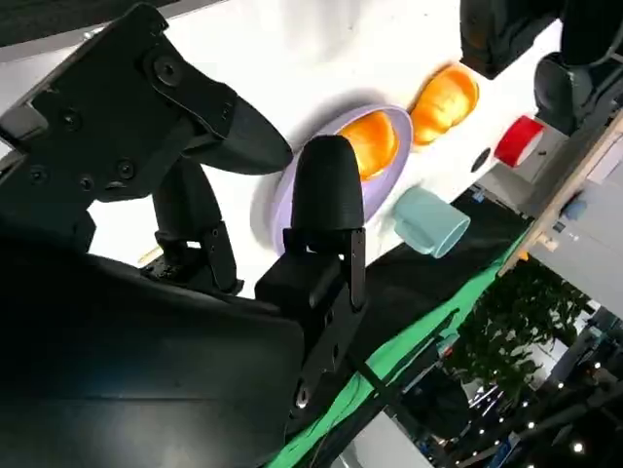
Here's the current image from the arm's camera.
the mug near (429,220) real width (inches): 5
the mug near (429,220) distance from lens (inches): 22
